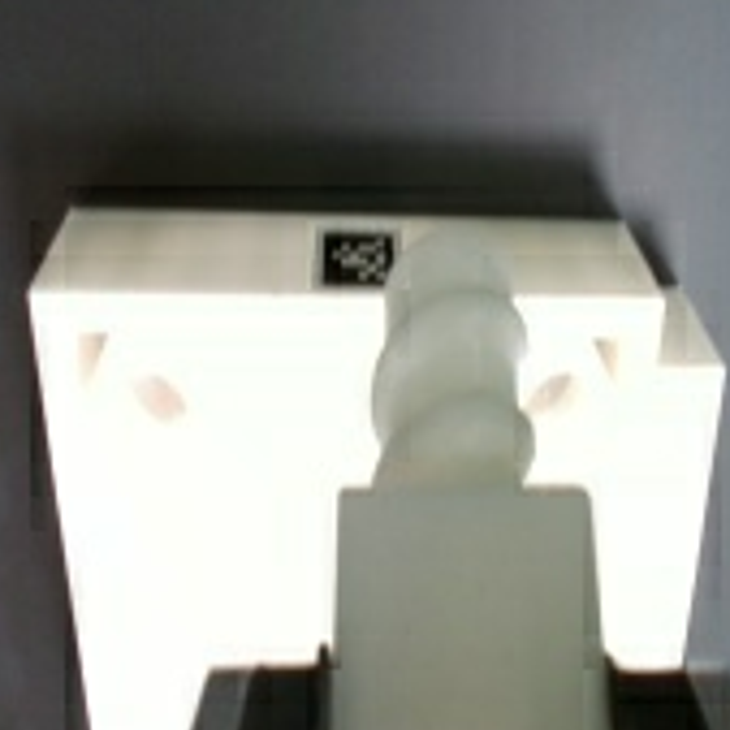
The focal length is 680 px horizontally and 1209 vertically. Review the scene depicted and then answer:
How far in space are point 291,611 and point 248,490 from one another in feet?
0.110

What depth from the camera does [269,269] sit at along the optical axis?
18.7 centimetres

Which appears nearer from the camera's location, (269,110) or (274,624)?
(269,110)

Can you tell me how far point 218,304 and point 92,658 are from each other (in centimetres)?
8.3

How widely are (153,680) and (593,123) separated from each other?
18.3 cm

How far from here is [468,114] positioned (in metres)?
0.196

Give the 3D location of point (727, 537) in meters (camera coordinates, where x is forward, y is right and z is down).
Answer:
(0.244, 0.134, 0.036)

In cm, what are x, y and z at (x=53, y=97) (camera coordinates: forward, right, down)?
(19.2, -8.4, -4.1)

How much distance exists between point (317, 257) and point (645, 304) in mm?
90

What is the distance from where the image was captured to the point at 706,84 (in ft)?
0.637

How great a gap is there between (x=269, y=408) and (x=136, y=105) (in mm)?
64

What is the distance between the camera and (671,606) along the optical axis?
0.213 m

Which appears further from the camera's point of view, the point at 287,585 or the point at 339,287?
the point at 287,585

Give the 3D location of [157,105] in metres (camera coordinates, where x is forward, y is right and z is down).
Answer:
(0.194, -0.057, -0.040)

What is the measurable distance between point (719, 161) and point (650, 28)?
35 millimetres

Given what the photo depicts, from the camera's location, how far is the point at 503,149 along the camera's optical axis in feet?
0.652

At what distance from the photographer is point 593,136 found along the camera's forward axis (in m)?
0.198

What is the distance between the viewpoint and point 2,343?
0.211m

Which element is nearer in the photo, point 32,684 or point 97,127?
point 97,127

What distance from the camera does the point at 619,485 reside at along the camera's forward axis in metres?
0.199

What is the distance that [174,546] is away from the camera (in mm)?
232
